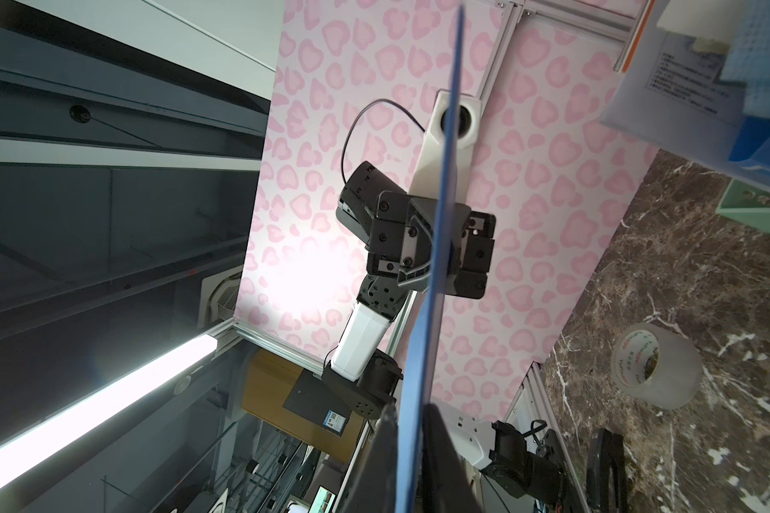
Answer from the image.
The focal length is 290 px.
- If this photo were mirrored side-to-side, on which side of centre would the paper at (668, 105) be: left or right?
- Left.
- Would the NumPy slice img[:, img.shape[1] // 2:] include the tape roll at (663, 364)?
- Yes.
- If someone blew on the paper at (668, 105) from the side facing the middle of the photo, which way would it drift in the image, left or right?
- Right.
